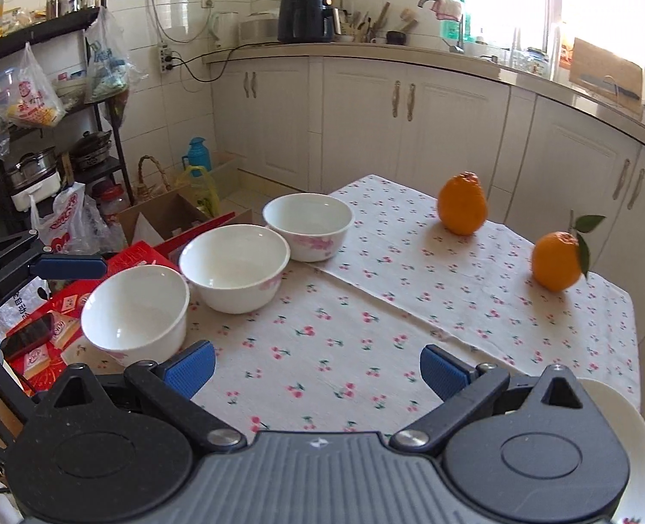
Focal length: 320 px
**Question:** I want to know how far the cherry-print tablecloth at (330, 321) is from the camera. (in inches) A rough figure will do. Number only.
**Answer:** 12

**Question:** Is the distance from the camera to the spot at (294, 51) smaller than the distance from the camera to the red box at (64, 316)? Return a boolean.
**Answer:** False

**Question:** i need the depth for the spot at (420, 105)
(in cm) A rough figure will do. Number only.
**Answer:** 98

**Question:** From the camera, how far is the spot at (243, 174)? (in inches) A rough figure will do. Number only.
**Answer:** 70

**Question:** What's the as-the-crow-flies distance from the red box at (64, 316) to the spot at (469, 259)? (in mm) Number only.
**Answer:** 719

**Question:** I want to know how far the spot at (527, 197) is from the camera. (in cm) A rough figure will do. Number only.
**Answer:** 89

